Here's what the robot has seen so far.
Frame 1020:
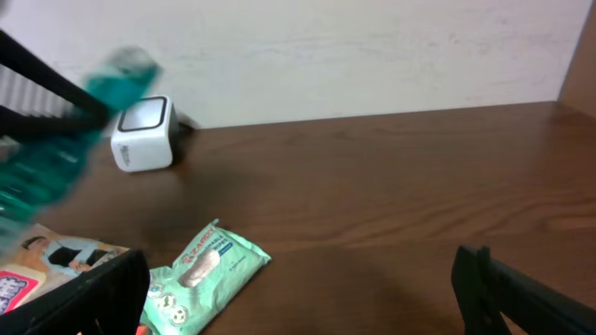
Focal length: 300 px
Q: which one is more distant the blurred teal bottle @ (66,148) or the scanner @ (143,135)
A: The scanner.
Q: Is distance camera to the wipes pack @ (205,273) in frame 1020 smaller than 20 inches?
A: Yes.
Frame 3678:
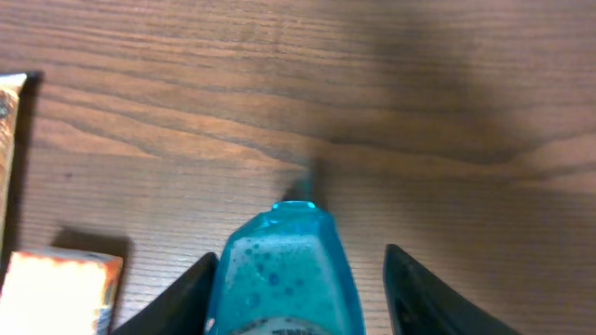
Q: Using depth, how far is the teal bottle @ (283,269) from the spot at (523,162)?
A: 8.1 inches.
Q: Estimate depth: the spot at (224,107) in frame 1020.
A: 23.1 inches.
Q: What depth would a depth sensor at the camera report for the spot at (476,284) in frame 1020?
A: 3.3 inches.
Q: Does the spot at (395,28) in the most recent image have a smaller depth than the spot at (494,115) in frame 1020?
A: Yes.
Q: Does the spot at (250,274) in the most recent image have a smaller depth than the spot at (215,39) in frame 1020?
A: Yes.
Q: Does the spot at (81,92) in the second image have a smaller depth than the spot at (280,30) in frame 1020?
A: Yes.
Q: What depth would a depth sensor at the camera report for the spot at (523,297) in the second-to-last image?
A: 2.6 inches.
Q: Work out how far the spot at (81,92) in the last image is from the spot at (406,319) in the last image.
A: 9.4 inches.
